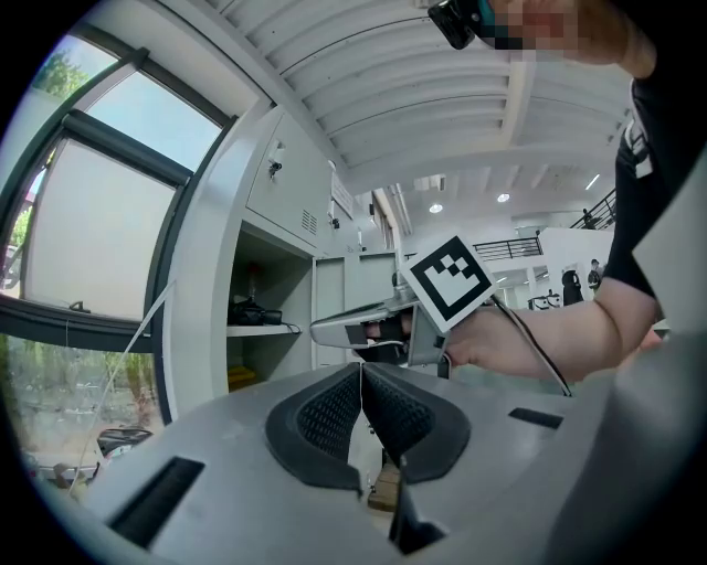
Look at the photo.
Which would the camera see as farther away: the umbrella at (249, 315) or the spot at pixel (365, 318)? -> The umbrella at (249, 315).
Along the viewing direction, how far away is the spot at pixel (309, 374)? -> 8.5 centimetres.
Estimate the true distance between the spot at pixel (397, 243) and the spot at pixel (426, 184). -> 240.2 centimetres.
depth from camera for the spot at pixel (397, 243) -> 629.6 centimetres.
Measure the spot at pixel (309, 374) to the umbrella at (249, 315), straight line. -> 39.7 centimetres.
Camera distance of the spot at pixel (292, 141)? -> 42.3 centimetres.
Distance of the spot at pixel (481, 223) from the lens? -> 495.8 centimetres.
